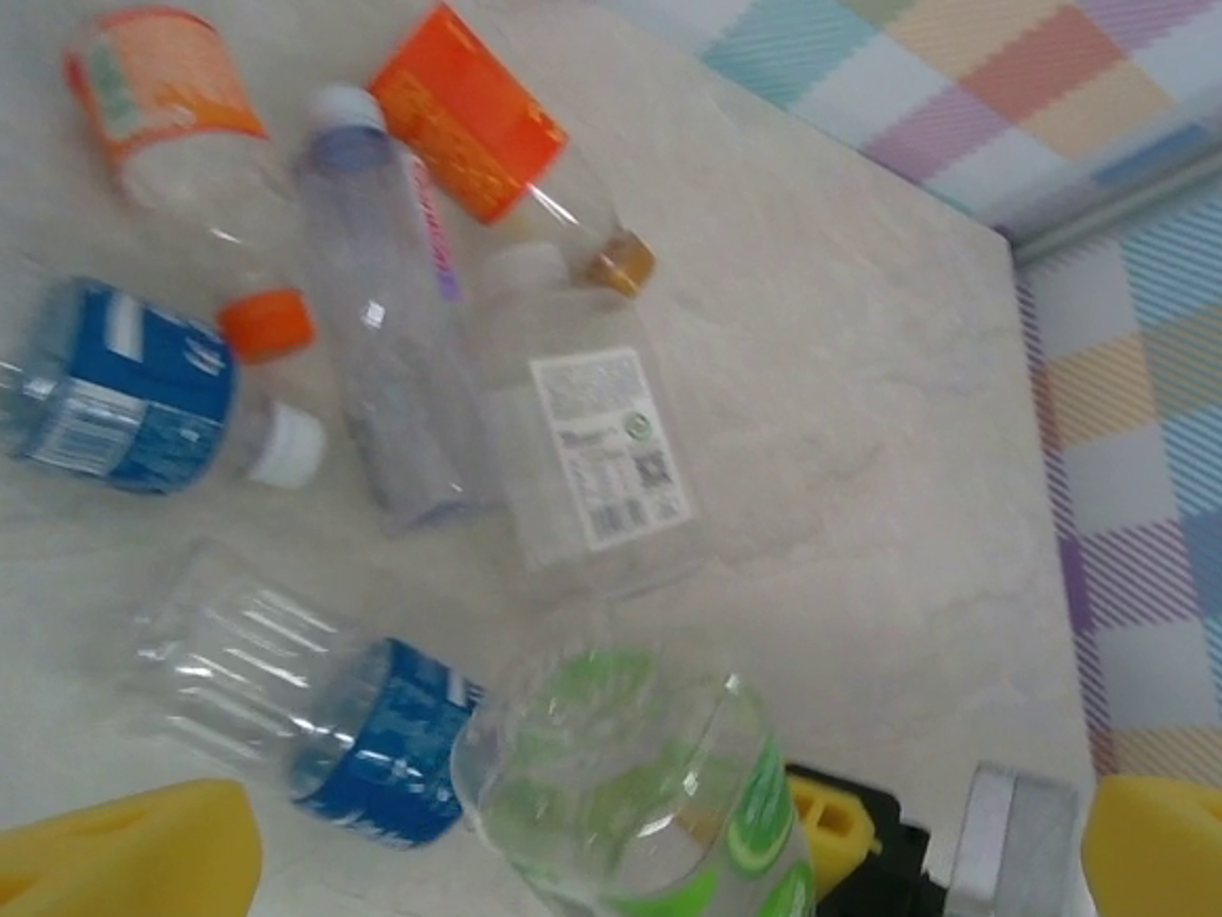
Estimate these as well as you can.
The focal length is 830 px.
Is the blue label @ (390, 791) closer to the image's left edge than to its right edge?
yes
Wedging a spacer between the blue label @ (390, 791) and the white label @ (612, 441), should it be placed just right or left of the white label @ (612, 441) in the image?
left
Viewed upside down, would the white label @ (612, 441) look lower in the photo than the blue label @ (390, 791)?
yes
